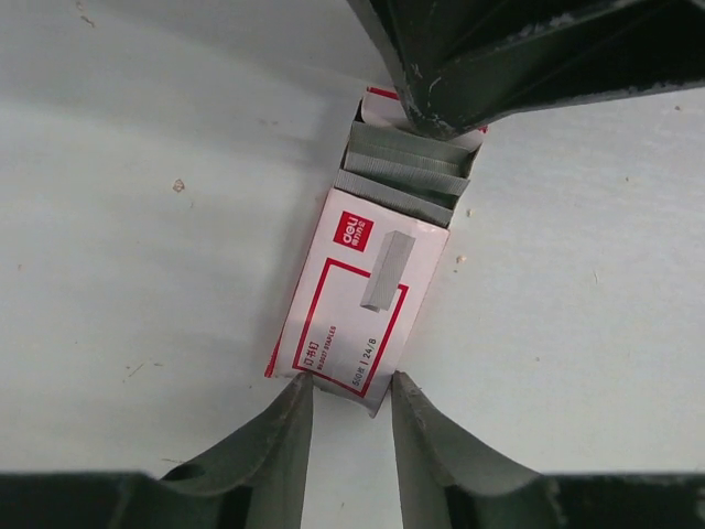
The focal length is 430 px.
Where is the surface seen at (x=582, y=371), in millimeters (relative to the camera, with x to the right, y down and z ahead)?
(77, 35, 145)

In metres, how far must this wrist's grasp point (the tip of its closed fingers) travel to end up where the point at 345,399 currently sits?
0.03

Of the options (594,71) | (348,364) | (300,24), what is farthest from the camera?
(348,364)

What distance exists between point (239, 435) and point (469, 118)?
78mm

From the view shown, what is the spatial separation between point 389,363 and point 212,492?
0.08 metres

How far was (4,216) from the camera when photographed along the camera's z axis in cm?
14.2

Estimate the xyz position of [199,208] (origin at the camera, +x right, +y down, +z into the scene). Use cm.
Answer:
(-5.0, -1.9, 13.7)

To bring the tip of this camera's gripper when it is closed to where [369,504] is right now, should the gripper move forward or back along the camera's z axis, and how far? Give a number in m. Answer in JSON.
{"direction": "forward", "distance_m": 0.020}

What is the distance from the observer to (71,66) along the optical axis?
0.415ft

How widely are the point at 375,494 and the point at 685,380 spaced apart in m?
0.12

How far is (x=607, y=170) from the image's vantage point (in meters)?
0.12

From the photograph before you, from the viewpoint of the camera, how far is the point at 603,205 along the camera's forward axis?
0.419 ft

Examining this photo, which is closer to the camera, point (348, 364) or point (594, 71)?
point (594, 71)

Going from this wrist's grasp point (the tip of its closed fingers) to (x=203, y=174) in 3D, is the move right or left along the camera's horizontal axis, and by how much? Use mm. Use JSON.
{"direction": "left", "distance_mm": 46}

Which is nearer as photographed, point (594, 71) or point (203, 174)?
point (594, 71)

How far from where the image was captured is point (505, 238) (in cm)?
13.3

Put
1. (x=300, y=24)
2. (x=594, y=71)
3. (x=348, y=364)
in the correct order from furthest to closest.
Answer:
1. (x=348, y=364)
2. (x=300, y=24)
3. (x=594, y=71)

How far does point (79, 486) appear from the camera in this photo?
0.03m

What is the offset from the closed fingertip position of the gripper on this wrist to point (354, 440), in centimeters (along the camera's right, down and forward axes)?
(0.1, 4.6, 1.0)

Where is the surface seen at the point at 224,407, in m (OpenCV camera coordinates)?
(-0.024, 0.025, 0.077)

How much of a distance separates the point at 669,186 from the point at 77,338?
0.661ft

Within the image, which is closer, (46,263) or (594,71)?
(594,71)

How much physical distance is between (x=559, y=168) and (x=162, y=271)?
13.0 centimetres

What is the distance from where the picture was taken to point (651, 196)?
0.414 ft

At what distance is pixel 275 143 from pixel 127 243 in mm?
61

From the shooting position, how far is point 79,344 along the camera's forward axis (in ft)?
0.51

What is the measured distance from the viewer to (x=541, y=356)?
0.474ft
